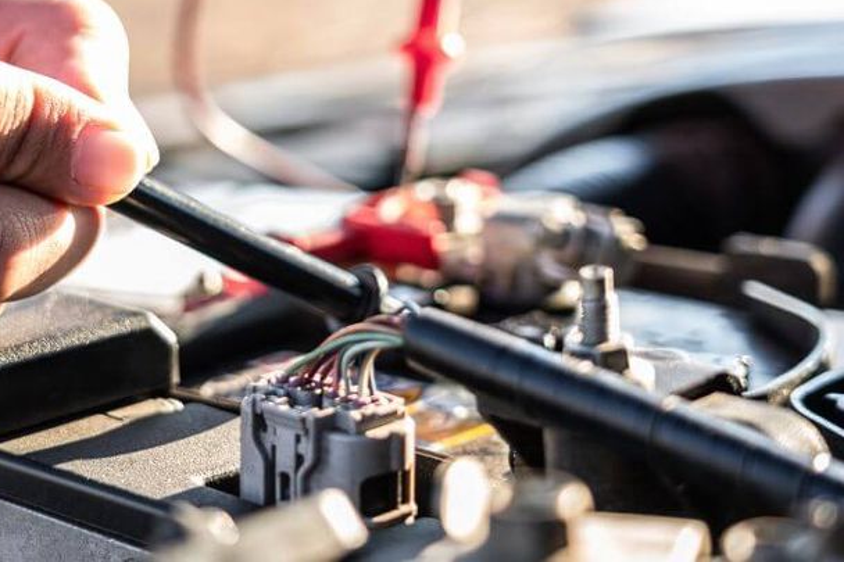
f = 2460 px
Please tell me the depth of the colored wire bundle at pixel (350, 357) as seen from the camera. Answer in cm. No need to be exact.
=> 38 cm
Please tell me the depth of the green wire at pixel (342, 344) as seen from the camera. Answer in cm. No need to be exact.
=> 38 cm
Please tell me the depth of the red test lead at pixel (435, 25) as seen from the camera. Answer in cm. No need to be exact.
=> 65 cm
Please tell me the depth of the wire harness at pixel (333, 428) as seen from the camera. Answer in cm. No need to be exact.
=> 37 cm
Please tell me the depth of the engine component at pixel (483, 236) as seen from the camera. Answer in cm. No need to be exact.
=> 53 cm
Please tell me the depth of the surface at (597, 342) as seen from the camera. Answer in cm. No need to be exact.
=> 39 cm
